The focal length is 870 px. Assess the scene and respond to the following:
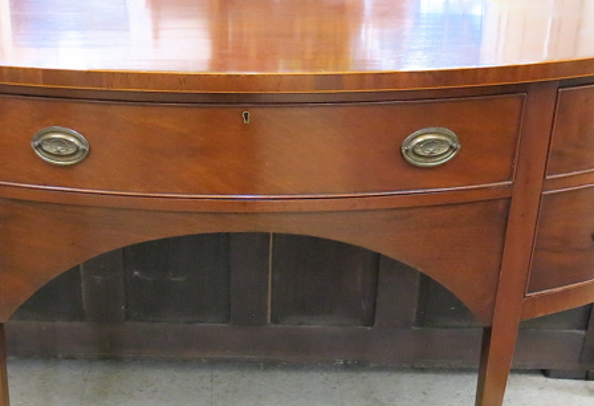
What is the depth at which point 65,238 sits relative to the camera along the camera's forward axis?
126cm

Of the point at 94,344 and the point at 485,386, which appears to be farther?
the point at 94,344

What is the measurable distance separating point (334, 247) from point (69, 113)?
78 cm

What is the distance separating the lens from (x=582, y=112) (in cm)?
126

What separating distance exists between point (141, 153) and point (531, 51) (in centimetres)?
56

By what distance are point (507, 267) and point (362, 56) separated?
397 millimetres

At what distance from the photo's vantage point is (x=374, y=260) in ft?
5.99

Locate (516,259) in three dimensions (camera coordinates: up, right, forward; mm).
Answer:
(-85, 328, 1328)

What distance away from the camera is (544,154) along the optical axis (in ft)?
4.13

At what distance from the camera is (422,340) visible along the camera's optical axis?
1.91m

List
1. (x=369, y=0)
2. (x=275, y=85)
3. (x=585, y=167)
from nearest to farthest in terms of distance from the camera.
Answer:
(x=275, y=85)
(x=585, y=167)
(x=369, y=0)

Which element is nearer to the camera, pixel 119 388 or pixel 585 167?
pixel 585 167

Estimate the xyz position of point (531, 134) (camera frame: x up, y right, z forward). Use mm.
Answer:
(94, 324, 1237)

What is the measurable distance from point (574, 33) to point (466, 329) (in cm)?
77

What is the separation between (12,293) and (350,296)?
78cm

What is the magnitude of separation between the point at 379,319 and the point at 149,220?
2.56 feet

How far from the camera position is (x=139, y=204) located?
1.22m

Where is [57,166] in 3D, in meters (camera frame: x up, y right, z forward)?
(0.05, -0.33, 1.20)

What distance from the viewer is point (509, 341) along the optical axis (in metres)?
1.40

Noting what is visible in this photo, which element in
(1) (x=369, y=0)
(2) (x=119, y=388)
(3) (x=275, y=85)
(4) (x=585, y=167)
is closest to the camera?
(3) (x=275, y=85)

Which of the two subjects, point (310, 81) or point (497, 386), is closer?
point (310, 81)

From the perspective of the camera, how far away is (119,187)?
121 centimetres

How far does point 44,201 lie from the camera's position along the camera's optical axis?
1232 millimetres
